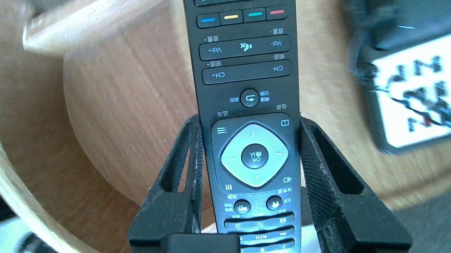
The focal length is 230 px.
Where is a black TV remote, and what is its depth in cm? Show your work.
Position in the image: (243, 38)
Opposite edges: (201, 127), (299, 124)
Span in the image = √((299 − 201)² + (127 − 124)²) = 98 px
Real span ≈ 4.8 cm
Depth = focal length × real span ÷ span in the image = 230 × 4.8 ÷ 98 = 11.3 cm
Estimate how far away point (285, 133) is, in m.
0.112
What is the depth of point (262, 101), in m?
0.110
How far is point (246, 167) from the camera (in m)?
0.112
